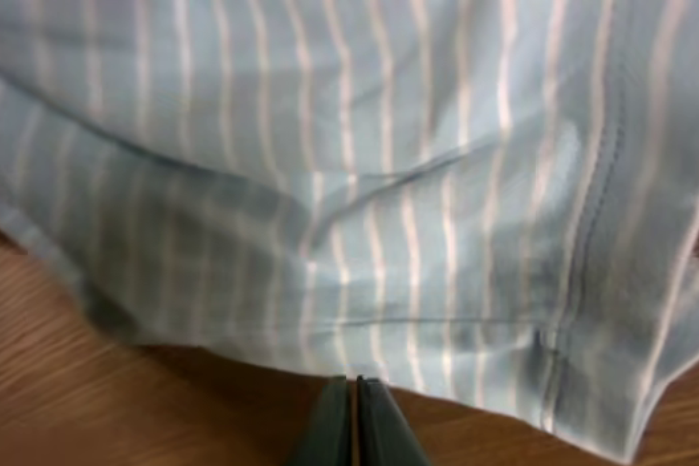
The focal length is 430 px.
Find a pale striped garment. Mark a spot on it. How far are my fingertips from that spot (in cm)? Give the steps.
Where the fingertips would meet: at (362, 395), depth ≈ 9.5 cm
Pale striped garment: at (377, 187), depth ≈ 11.9 cm
Ahead = object depth - fingertip depth = 11.9 - 9.5 = 2.4 cm
Right of the fingertips ≈ 0.4 cm
Down from the fingertips ≈ -4.9 cm
Distance = √(ahead² + right² + down²) = √(2.4² + 0.4² + (-4.9)²) = 5.5 cm
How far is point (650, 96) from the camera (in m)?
0.097
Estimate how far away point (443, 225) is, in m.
0.117
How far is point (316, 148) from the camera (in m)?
0.118
